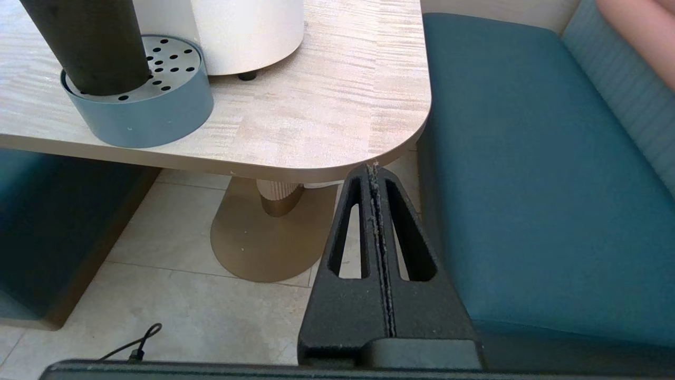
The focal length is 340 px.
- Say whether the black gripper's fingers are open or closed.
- closed
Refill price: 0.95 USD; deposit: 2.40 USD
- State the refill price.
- The refill price is 0.95 USD.
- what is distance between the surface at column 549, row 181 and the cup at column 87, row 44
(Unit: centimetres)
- about 72.6 centimeters
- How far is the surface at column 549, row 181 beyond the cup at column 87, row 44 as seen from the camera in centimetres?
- about 40.8 centimeters
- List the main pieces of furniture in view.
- a table, two bench seats
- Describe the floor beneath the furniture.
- The floor is covered in pale tiles.
